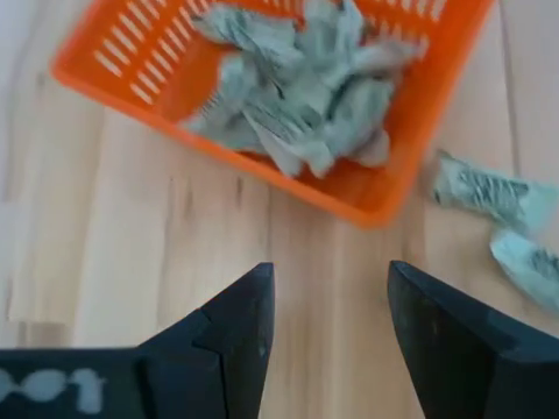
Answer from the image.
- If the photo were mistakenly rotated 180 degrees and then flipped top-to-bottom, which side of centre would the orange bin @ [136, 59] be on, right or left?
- right
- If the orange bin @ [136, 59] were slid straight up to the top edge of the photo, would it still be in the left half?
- yes
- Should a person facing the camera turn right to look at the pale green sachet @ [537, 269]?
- no
